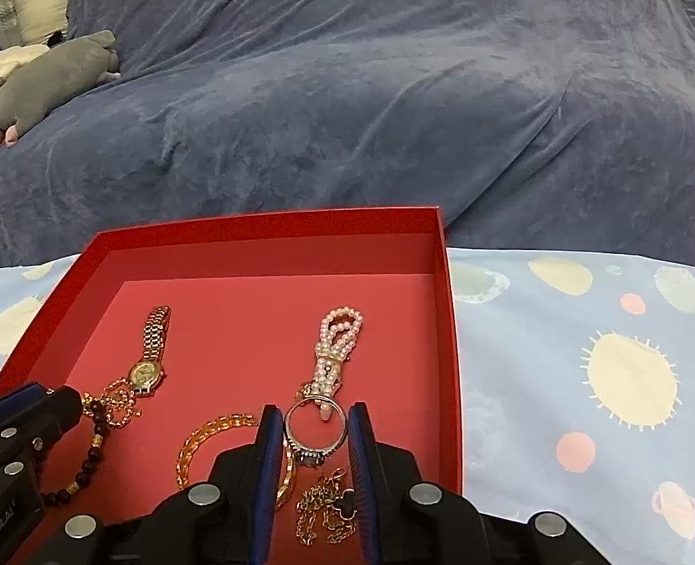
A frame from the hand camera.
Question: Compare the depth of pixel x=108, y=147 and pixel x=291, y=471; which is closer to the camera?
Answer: Pixel x=291, y=471 is nearer the lens.

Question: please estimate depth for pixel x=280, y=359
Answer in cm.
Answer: About 22.3 cm from the camera.

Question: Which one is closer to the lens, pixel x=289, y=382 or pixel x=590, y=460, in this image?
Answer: Pixel x=590, y=460, by the look of it.

